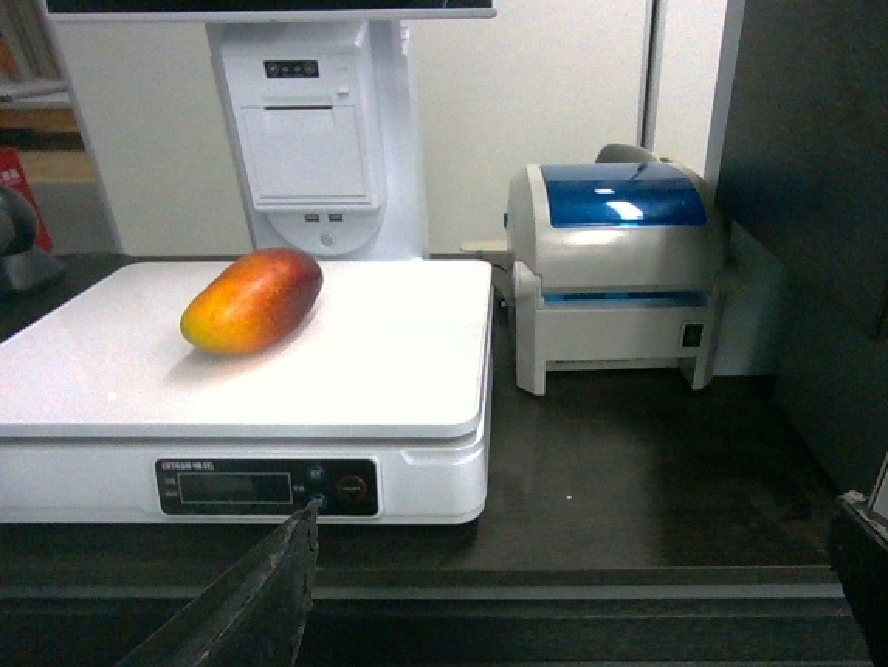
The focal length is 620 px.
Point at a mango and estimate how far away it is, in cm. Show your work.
Position in the image: (250, 300)
Opposite edges: (223, 270), (284, 337)
Size in the image = sqrt((284 - 223)^2 + (337 - 270)^2) = 91 px
Actual size ≈ 6.0 cm
Distance from the camera = focal length * actual size / size in the image = 620 * 6.0 / 91 = 40.9 cm
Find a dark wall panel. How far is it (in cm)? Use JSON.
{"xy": [868, 185], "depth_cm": 27.4}
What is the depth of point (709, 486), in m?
0.439
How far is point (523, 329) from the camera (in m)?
0.530
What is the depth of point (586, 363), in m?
0.552
